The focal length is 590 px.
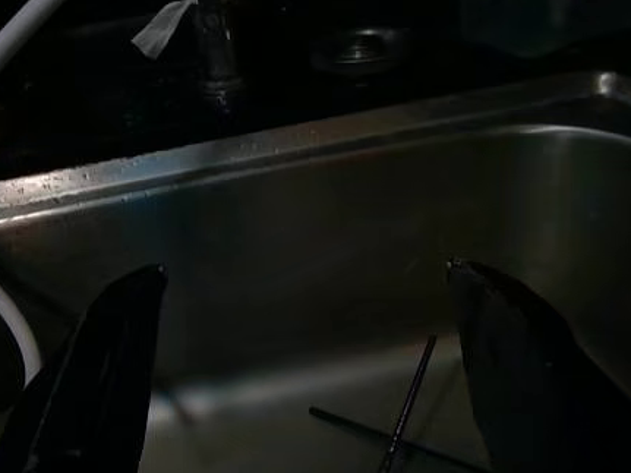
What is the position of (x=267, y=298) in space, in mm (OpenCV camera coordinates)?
(-35, 43, 434)

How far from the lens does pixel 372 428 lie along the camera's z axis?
45.1 cm

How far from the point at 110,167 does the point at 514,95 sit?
0.275 metres

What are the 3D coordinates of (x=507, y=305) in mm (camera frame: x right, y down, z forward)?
(28, 10, 92)

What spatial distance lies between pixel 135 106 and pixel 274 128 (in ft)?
0.377

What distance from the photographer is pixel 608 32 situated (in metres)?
0.414

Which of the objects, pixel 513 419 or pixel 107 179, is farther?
pixel 107 179

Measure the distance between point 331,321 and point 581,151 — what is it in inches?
8.22

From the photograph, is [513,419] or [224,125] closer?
[513,419]

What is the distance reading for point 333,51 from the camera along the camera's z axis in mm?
427

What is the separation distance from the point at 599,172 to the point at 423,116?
4.50 inches

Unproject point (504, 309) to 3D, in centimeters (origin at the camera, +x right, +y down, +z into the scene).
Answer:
(2.8, 1.1, 9.3)

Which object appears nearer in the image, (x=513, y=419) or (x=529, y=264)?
(x=513, y=419)

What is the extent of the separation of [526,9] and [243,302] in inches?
11.02

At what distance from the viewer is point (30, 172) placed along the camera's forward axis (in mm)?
376

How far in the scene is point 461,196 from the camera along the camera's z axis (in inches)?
16.28

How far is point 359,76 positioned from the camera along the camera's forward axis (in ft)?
1.362

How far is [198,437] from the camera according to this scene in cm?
45.5

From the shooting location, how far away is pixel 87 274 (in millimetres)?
394

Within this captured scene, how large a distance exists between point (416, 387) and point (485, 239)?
0.118 m

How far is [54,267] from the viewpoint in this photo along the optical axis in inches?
15.25
